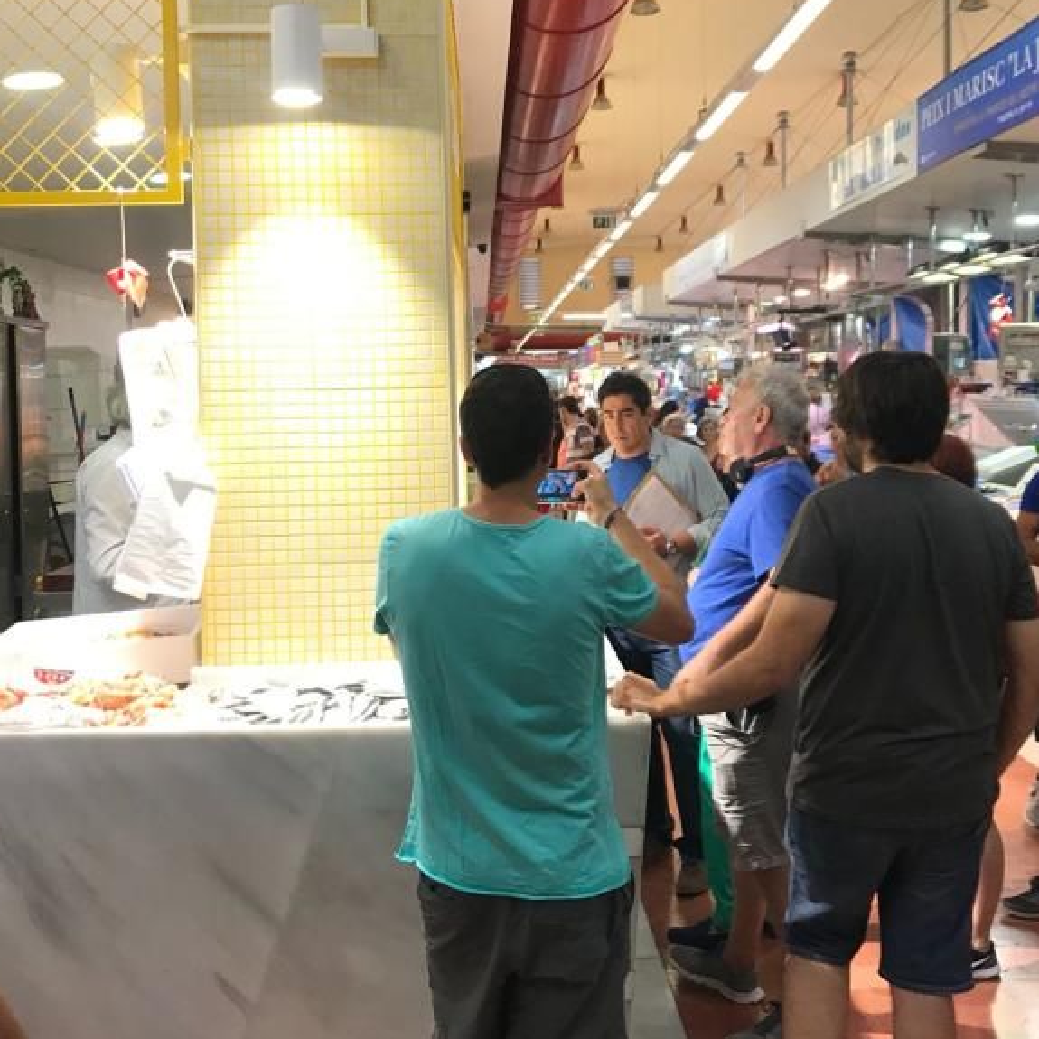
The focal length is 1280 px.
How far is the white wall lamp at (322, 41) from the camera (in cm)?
303.7
